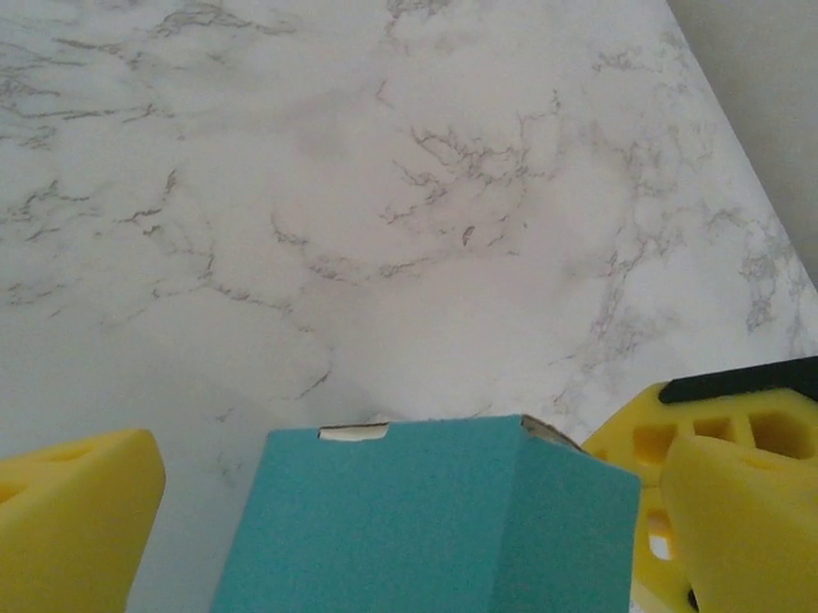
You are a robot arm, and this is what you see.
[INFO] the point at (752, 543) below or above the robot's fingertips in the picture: below
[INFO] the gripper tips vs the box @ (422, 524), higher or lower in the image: higher
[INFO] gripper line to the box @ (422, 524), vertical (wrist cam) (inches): down: 0.5
